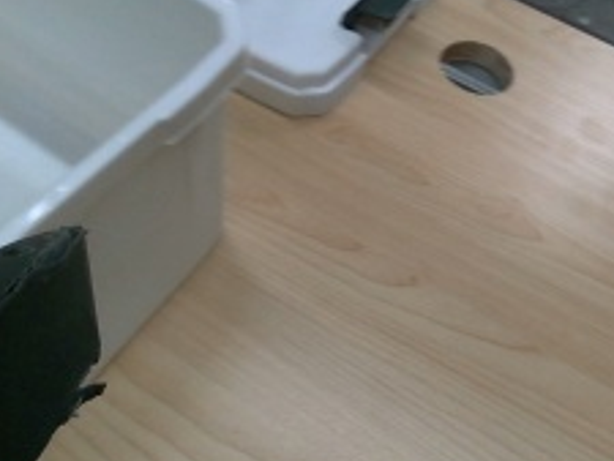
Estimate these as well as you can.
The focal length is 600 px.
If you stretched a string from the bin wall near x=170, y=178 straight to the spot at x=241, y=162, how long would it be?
about 0.119 meters
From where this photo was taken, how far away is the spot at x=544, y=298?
about 0.293 meters
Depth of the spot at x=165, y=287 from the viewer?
about 0.262 meters
